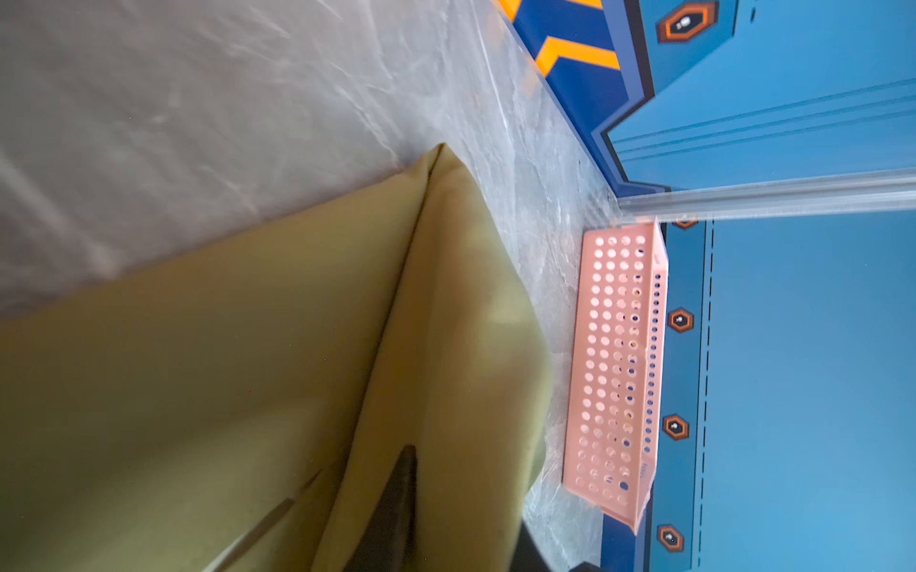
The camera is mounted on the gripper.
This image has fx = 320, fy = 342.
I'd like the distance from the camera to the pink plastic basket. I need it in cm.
The camera sees the pink plastic basket at a depth of 37.1 cm.
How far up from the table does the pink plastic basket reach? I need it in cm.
The pink plastic basket stands 8.4 cm high.
